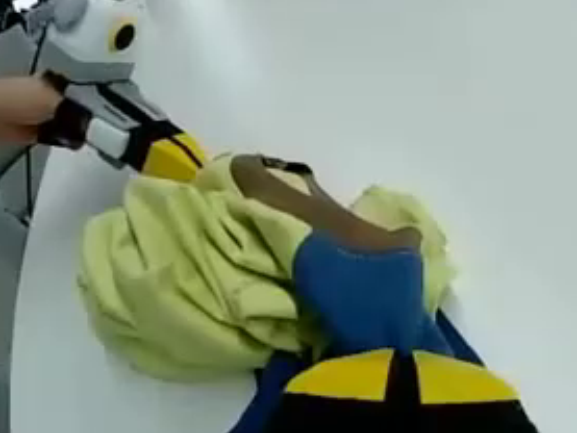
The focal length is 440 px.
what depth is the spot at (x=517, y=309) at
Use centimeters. It's roughly 18.4 centimeters from the lens.
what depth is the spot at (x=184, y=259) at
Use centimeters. It's roughly 19.9 centimeters from the lens.
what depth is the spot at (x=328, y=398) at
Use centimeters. It's roughly 9.2 centimeters from the lens.
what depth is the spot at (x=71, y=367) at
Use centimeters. It's roughly 25.1 centimeters from the lens.
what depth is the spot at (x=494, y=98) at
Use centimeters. It's roughly 30.5 centimeters from the lens.
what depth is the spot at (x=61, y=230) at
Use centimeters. It's roughly 37.7 centimeters from the lens.
